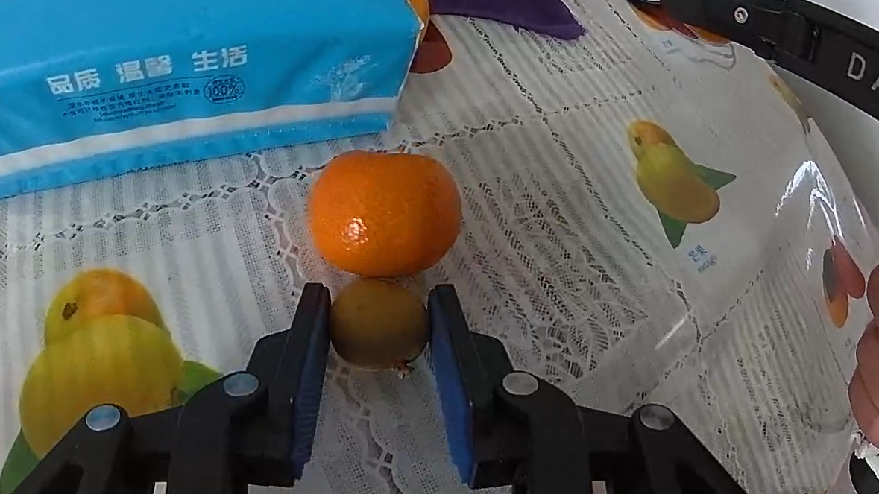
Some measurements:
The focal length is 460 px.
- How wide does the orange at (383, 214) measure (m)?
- Roughly 0.040 m.
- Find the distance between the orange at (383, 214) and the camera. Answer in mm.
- The orange at (383, 214) sits about 110 mm away.
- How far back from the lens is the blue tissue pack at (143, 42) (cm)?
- Close to 10.1 cm.
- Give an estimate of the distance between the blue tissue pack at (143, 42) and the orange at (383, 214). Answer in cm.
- That's roughly 7.4 cm.
